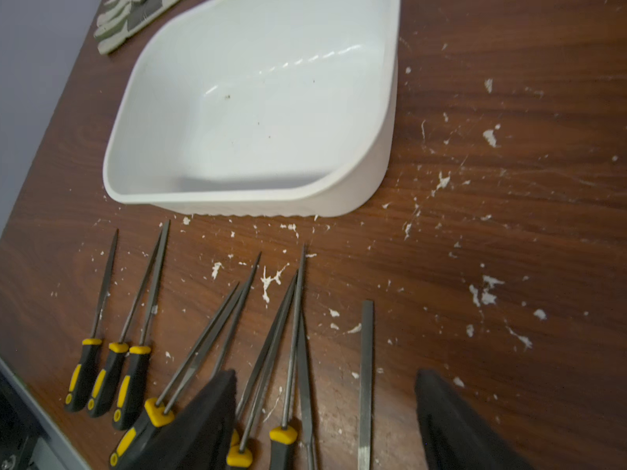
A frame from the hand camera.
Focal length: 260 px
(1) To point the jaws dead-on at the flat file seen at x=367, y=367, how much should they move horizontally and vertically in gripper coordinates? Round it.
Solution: It's 3 centimetres to the right and 5 centimetres down.
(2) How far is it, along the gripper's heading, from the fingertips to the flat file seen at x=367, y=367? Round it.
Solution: Looks like 5 centimetres.
